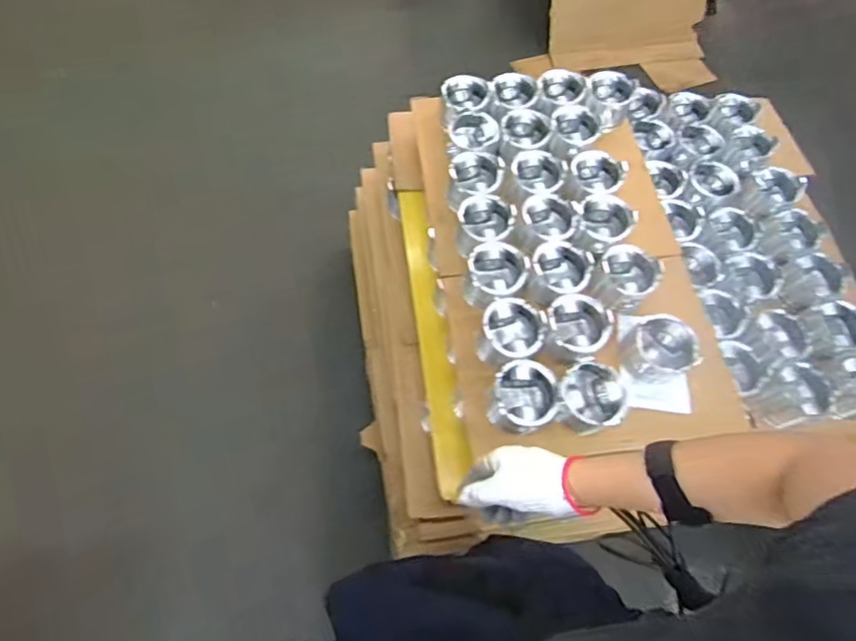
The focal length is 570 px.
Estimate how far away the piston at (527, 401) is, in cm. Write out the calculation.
Edge pixels: (523, 360), (523, 434)
Actual span: about 10.9 cm
Apparent span = 434 - 360 = 74 px
Depth = focal length * actual span / apparent span = 570 * 10.9 / 74 = 84.0 cm
